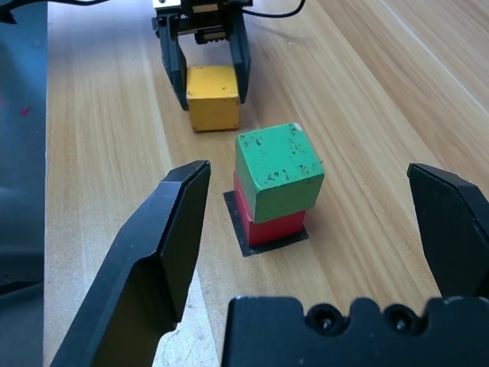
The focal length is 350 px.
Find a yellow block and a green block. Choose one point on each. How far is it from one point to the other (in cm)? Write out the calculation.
Yellow block: at (212, 95), depth: about 27.7 cm
Green block: at (280, 171), depth: about 19.5 cm
Difference in the image plane: about 7.8 cm
Depth difference = 27.7 - 19.5 = 8.2 cm
Straight-line distance = sqrt(difference in the image plane^2 + depth difference^2) = sqrt(7.8^2 + 8.2^2) = 11.3 cm
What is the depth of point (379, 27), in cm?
42.2
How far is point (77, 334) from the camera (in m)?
0.062
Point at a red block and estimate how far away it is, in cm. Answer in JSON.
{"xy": [280, 228], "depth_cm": 24.0}
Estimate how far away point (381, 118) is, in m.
0.337
